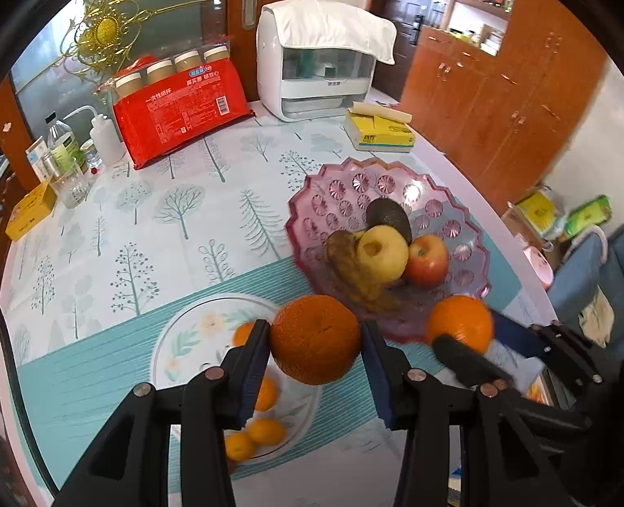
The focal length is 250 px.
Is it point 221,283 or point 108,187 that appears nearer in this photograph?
point 221,283

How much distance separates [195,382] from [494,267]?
469mm

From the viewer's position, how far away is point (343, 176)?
35.1cm

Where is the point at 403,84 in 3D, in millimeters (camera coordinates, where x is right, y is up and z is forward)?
(1037, 1938, 2233)

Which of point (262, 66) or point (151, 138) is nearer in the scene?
point (151, 138)

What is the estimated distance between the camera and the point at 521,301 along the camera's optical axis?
0.330 meters

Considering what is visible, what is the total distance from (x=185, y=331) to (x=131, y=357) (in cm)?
8.8

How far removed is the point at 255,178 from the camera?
0.410m

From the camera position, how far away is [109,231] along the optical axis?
32.5 cm

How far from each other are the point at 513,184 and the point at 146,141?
1.961m

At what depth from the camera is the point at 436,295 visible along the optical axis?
0.292m

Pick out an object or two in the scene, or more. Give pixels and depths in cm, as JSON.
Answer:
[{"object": "table", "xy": [159, 216], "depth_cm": 35.0}]

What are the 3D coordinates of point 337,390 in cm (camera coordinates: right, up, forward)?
(2.8, -15.2, 24.7)

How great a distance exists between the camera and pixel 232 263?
0.320m

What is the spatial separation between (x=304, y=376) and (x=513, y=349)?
0.433ft

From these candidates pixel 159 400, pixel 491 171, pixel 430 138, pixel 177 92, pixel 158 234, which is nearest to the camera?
pixel 159 400

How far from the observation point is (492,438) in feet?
0.136

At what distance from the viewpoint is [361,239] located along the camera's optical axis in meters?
0.305
